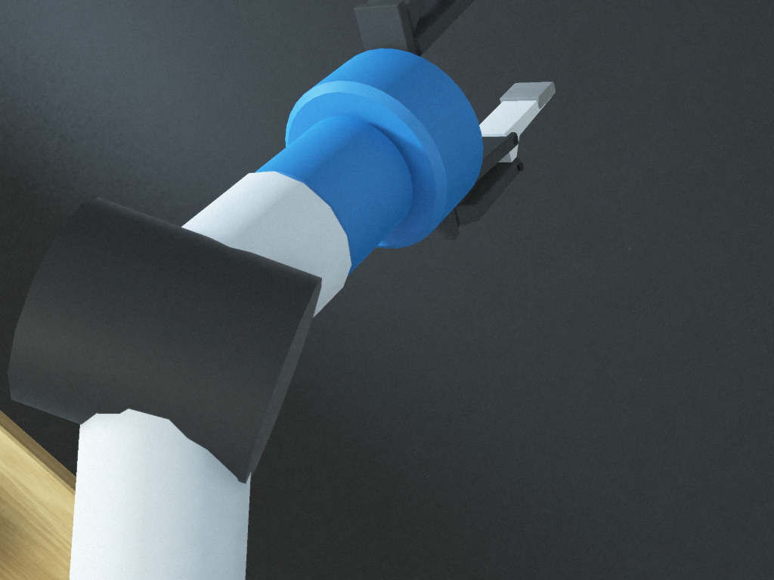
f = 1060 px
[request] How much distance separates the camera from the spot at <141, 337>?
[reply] About 323 mm.
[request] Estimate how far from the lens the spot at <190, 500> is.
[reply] About 329 mm.
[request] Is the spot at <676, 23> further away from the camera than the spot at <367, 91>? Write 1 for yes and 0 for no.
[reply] 1
